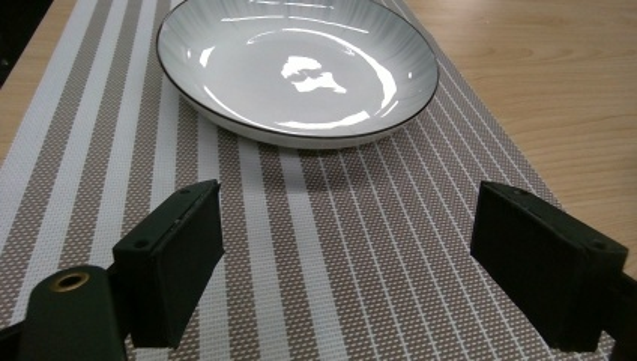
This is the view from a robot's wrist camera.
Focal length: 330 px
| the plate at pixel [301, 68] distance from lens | 24 cm |
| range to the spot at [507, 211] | 8 cm |
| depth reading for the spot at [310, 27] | 26 cm |
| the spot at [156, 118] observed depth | 19 cm |
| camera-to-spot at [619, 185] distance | 21 cm |
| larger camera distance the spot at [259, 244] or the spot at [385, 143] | the spot at [385, 143] |
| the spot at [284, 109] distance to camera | 21 cm |
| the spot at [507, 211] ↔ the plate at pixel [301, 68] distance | 19 cm |
